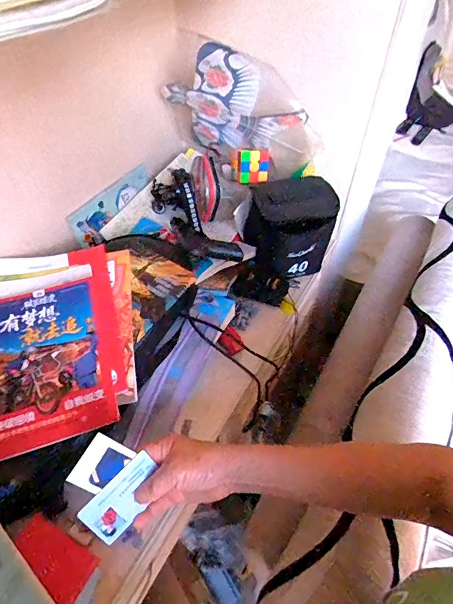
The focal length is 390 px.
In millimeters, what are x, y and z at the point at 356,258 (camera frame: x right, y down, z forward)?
(439, -148, 1314)

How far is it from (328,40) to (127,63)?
0.357 meters

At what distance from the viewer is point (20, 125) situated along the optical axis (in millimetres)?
582

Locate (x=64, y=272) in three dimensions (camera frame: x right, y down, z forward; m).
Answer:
(-0.251, -0.046, 0.601)

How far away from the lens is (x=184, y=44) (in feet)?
2.473

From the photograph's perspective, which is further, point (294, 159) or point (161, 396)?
point (294, 159)

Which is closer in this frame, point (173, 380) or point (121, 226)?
point (173, 380)

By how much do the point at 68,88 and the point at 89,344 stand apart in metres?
0.413

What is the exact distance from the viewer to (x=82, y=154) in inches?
26.45

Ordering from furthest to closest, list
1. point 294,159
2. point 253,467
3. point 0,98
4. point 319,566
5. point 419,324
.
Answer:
point 294,159, point 419,324, point 0,98, point 319,566, point 253,467

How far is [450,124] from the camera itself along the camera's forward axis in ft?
6.890

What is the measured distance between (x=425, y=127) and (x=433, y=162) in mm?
350

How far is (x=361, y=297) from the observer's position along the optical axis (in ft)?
2.600

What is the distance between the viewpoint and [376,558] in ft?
1.455

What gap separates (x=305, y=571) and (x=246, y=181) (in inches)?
23.90

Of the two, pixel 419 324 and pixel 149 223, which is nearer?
pixel 419 324

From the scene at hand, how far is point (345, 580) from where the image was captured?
441 mm

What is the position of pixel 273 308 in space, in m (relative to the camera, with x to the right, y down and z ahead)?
(0.087, 0.011, 0.723)

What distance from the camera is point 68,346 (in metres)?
0.534

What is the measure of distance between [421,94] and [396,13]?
1.749 metres

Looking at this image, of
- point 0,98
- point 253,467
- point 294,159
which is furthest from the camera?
point 294,159

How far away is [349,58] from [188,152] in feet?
1.158

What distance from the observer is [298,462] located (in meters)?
0.401
